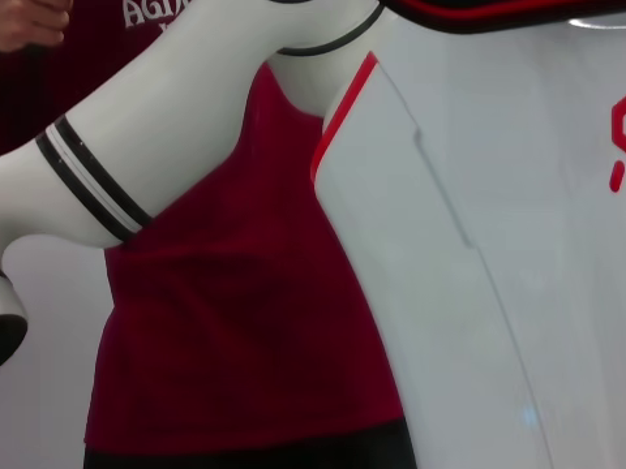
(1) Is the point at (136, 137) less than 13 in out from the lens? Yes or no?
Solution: No
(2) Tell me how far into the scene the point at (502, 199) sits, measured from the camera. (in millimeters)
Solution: The point at (502, 199) sits about 266 mm away.
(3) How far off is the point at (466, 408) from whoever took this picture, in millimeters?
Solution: 295 mm or so.
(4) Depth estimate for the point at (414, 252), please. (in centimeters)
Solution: 30.5 cm or so.
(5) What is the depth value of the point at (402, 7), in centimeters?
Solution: 23.4 cm or so.
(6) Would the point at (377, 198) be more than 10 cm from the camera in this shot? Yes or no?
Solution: Yes
